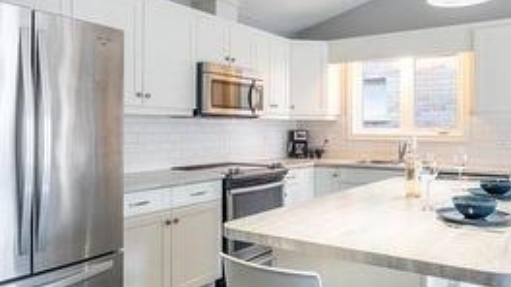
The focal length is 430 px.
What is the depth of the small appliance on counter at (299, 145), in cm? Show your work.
Edge pixels: (299, 128), (299, 159)
Physical size ≈ 35.4 cm
Apparent size = 159 − 128 = 31 px
Distance = focal length × physical size / apparent size = 430 × 35.4 / 31 = 491.0 cm
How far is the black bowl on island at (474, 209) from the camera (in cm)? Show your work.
Edge pixels: (453, 207), (496, 207)
Physical size ≈ 15.5 cm
Apparent size = 496 − 453 = 43 px
Distance = focal length × physical size / apparent size = 430 × 15.5 / 43 = 155.0 cm
